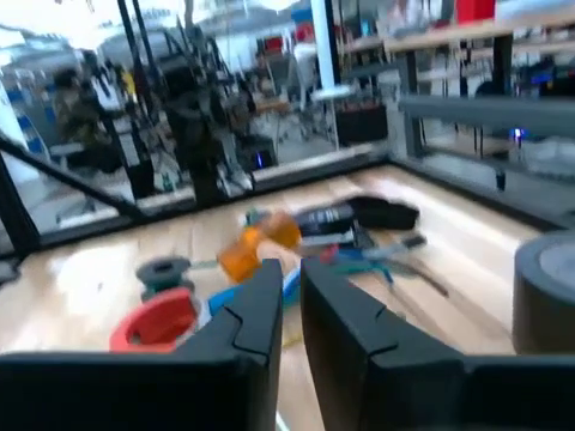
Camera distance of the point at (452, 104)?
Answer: 194.0 cm
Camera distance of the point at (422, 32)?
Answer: 200.3 cm
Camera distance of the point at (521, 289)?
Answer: 28.3 cm
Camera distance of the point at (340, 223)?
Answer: 55.0 cm
